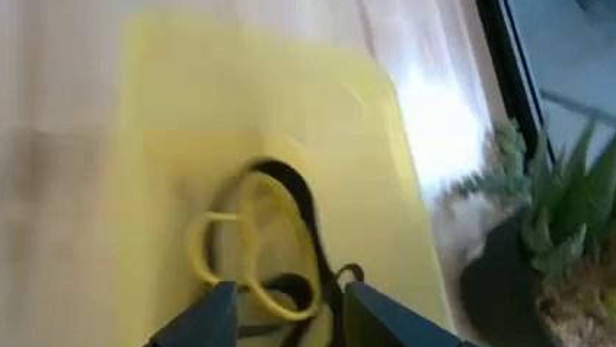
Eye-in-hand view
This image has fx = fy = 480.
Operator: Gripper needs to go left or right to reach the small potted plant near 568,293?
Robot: right
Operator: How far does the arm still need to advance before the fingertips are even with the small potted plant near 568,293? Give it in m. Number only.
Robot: 0.106
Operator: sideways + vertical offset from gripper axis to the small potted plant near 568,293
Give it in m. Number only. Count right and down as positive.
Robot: [0.140, 0.055]
